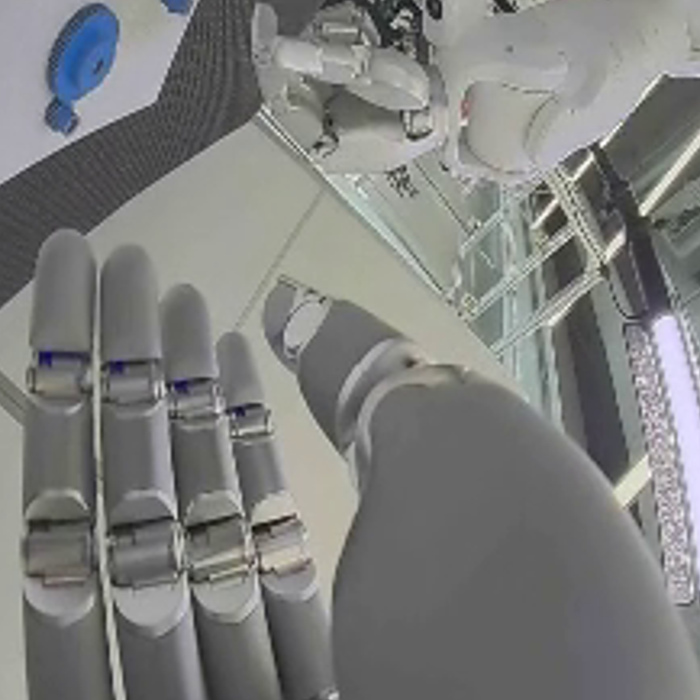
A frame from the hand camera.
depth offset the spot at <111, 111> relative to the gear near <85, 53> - 115 millimeters.
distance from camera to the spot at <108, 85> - 337 millimeters.
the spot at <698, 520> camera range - 473 millimeters.
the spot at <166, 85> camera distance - 443 millimeters.
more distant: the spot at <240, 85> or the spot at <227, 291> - The spot at <227, 291>.
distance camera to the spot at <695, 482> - 493 millimeters.
